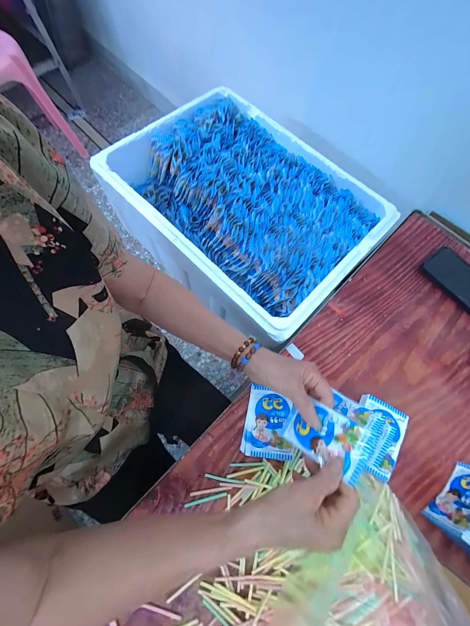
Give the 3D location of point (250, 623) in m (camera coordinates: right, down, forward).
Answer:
(0.021, 0.411, 0.321)

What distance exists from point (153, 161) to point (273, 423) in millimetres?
658

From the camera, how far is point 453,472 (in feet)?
1.256

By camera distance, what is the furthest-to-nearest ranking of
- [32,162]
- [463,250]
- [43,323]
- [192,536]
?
[463,250] → [192,536] → [43,323] → [32,162]

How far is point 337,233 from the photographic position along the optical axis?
0.539m

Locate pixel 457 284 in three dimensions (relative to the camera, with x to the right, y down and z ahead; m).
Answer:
(0.440, -0.056, 0.481)

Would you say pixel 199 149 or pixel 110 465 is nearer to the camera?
pixel 110 465

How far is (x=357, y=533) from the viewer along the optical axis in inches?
13.24

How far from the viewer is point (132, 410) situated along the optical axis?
42.4 cm

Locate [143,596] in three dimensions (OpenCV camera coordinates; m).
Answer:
(-0.086, 0.266, 0.228)

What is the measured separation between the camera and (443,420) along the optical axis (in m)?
0.409

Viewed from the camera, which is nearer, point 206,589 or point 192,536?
point 192,536

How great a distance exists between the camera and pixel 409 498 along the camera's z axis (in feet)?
1.232

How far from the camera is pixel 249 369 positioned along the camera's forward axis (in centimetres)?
33.9

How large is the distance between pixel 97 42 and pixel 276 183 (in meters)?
1.957

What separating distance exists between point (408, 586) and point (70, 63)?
8.871 ft

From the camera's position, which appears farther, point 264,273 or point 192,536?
point 264,273

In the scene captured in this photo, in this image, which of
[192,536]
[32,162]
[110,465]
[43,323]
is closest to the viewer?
[32,162]

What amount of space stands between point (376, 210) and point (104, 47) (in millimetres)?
2101

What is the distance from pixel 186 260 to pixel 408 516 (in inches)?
21.37

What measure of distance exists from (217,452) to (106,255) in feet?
1.085

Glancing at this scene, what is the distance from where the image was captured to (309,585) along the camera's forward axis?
1.058 ft

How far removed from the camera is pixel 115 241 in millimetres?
280
